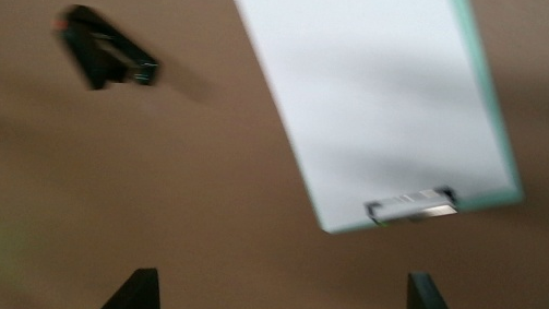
The estimated depth of the white notepad located at [359, 22] from the camera is forty-three centimetres.
The lateral offset of the white notepad located at [359, 22] from the gripper fingertips is six centimetres to the right.
To be aimed dead at the white notepad located at [359, 22], I should move in my camera view up.
